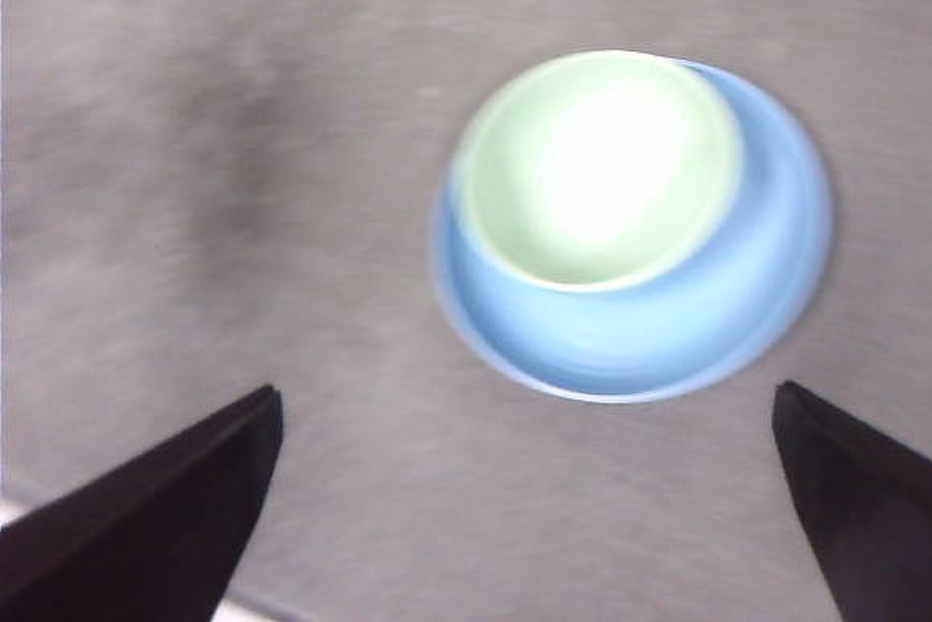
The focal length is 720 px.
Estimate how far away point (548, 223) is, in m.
0.412
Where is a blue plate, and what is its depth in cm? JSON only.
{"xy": [660, 339], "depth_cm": 36.9}
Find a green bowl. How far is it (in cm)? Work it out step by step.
Position in the image: (599, 166)
Opposite edges: (589, 52), (606, 288)
Size in pixels = √((606 − 589)² + (288 − 52)²) = 237 px
Actual size ≈ 13.0 cm
Depth = focal length × actual size ÷ size in pixels = 720 × 13.0 ÷ 237 = 39.5 cm
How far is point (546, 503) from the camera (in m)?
0.351
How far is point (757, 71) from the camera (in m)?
0.429
